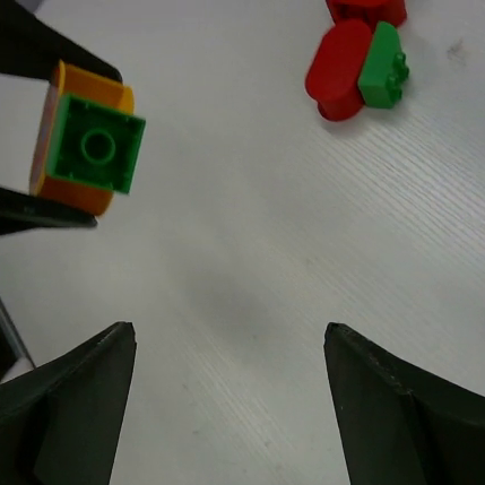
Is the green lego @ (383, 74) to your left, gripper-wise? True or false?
false
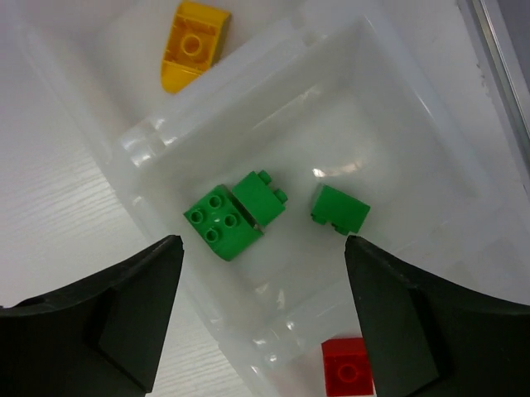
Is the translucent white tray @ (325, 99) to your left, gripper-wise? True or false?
false
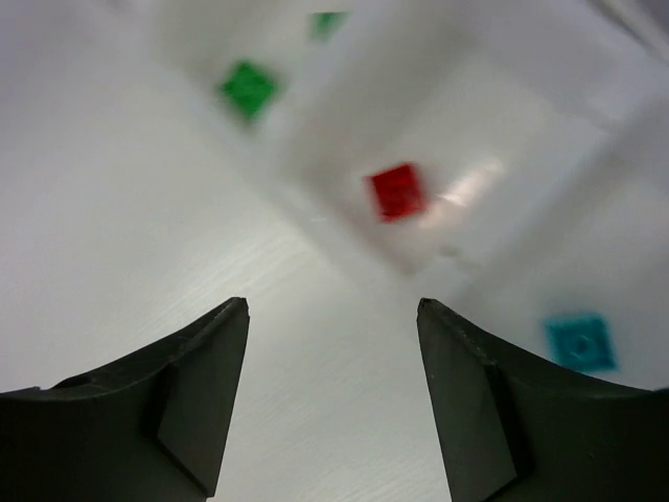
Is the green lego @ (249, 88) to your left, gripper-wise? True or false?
true
